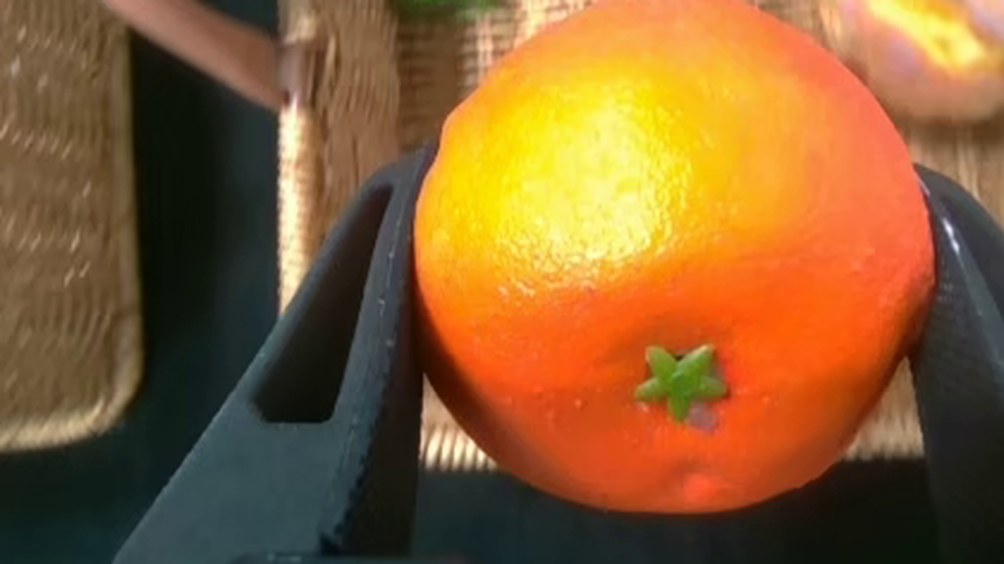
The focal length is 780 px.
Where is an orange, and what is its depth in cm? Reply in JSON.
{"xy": [672, 230], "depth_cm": 8.6}
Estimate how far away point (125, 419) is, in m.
0.254
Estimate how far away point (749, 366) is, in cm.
9.4
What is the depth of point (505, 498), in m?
0.244
